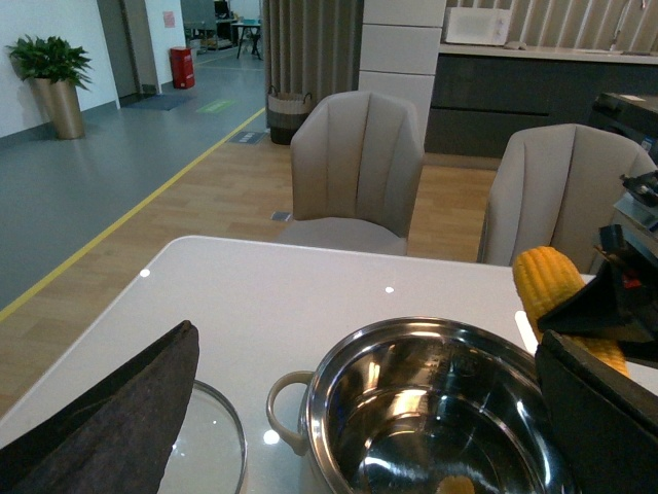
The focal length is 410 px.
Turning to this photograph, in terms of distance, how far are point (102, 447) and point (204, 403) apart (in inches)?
18.49

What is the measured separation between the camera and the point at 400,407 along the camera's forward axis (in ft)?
1.416

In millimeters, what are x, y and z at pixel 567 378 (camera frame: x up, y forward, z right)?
(-27, 88, 51)

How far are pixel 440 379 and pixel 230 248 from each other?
529 mm

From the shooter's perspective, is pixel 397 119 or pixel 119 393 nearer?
pixel 119 393

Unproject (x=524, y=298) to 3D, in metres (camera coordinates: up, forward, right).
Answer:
(-0.033, 0.292, 0.140)

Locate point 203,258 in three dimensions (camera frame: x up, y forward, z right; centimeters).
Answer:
(-1.1, 79.8, -24.4)

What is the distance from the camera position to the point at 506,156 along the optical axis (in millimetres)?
1097

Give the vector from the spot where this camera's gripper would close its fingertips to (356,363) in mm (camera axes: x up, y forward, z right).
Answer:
(-84, 292, 18)

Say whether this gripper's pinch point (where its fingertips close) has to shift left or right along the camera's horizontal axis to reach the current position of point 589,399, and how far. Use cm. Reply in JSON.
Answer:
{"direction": "right", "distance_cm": 4.3}

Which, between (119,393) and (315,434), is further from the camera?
(315,434)

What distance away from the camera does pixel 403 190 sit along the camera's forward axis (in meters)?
1.387

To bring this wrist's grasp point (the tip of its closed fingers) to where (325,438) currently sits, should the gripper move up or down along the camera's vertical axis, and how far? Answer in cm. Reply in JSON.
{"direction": "down", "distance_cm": 12.7}

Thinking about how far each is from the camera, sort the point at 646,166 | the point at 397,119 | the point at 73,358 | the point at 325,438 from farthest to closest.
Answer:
the point at 397,119 > the point at 646,166 > the point at 73,358 > the point at 325,438

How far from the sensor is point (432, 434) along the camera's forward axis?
42.7 centimetres

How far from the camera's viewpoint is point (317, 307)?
675mm

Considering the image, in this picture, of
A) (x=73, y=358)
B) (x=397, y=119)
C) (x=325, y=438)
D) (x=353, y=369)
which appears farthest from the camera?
(x=397, y=119)

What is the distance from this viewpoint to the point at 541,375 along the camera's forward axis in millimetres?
100

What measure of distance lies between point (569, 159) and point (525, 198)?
0.153 m

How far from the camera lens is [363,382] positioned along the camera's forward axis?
40.6 cm

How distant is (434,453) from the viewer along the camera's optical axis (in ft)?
1.355

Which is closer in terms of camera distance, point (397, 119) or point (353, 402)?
point (353, 402)

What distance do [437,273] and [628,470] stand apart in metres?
0.710

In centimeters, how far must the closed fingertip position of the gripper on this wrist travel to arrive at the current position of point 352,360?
29.9

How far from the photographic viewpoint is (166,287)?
71.3 centimetres

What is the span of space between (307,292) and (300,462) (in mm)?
319

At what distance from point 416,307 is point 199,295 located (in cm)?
36.6
